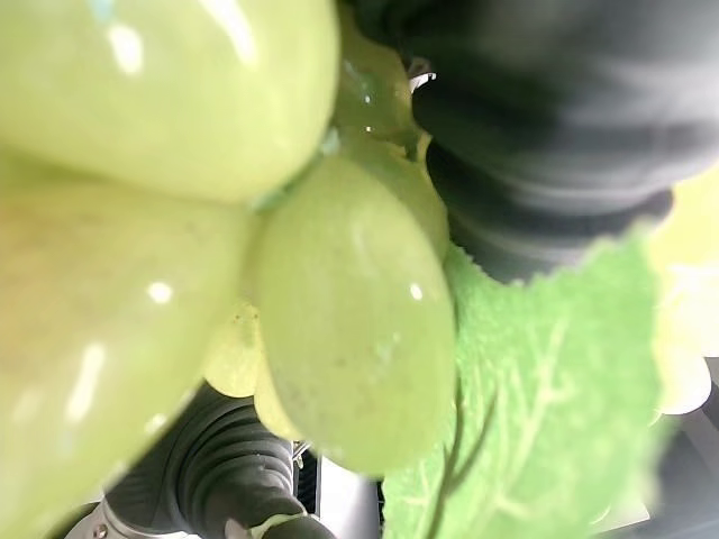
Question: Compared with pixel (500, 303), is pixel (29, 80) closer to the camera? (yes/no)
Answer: yes

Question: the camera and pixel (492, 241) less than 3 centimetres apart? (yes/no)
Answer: no

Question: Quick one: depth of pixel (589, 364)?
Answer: 7.0 centimetres

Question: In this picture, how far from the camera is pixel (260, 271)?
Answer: 6.8 centimetres

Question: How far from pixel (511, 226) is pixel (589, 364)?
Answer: 3.2 centimetres

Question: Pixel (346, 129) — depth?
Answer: 6.9 centimetres

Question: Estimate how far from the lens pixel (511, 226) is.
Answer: 6.5 centimetres

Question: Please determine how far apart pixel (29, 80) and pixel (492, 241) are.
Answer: 7.2 centimetres

